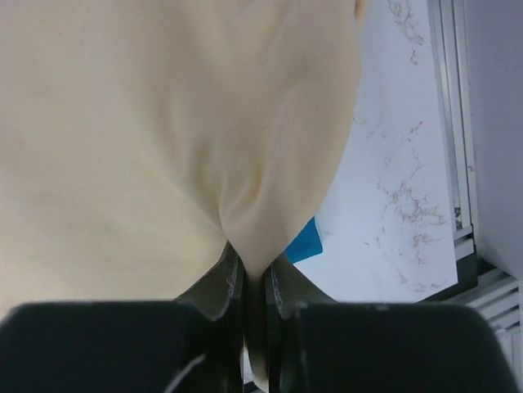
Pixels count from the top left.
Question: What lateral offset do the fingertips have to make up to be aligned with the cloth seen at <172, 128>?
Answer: Left: 5.1 centimeters

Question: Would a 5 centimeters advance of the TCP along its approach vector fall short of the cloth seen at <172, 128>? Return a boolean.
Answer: True

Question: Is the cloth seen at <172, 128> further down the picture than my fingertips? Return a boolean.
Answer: False

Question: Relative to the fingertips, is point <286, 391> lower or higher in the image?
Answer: Lower

